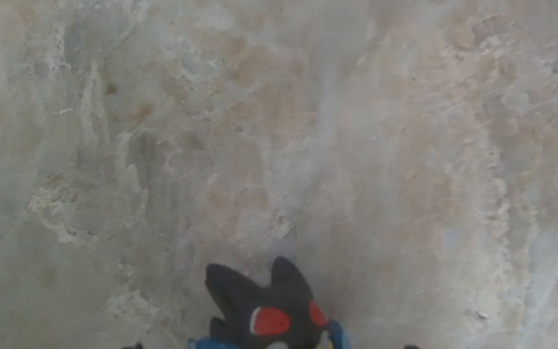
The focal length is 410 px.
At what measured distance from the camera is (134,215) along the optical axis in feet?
0.495

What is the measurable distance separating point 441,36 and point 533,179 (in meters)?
0.049

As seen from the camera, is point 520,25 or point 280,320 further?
point 520,25

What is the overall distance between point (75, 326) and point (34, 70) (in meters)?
0.097

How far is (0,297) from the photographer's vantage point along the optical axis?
0.163m

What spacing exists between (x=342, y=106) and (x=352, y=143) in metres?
0.012

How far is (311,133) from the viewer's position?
137mm

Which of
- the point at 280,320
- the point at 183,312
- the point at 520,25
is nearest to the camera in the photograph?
the point at 280,320

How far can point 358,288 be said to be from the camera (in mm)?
132

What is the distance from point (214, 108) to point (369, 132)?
0.182ft

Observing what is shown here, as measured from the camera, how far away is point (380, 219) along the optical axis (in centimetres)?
13.2

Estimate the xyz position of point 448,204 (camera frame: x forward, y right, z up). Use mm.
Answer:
(127, 52, -8)

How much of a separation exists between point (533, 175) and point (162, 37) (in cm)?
13.3

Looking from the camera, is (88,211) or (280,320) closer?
(280,320)

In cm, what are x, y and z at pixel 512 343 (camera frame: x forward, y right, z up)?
(12.2, 6.7, -4.5)

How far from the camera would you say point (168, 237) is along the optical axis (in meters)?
0.148

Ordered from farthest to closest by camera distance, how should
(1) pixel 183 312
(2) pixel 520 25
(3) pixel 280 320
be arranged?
1. (1) pixel 183 312
2. (2) pixel 520 25
3. (3) pixel 280 320

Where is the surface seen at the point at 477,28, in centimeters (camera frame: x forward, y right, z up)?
(12.7, 6.3, 4.3)

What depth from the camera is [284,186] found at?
0.456 ft

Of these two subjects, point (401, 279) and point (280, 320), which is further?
point (401, 279)

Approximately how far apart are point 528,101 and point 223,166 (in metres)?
0.099

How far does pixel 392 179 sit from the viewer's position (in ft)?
0.430

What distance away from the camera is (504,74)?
4.91 inches
